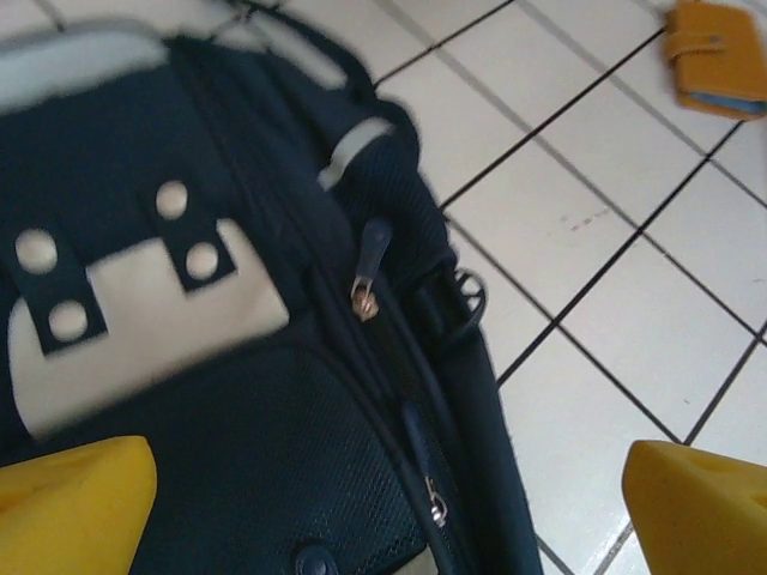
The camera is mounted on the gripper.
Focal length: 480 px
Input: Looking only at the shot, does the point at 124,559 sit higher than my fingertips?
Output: No
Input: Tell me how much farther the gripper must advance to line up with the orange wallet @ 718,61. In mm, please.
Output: About 349 mm
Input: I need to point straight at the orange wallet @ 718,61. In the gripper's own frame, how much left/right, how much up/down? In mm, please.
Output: 265 mm right and 69 mm up
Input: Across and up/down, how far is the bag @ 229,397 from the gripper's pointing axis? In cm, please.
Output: 6.0 cm left and 4.4 cm down
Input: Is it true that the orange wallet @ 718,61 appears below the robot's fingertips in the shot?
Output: No
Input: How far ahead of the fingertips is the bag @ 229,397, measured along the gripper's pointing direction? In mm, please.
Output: About 74 mm
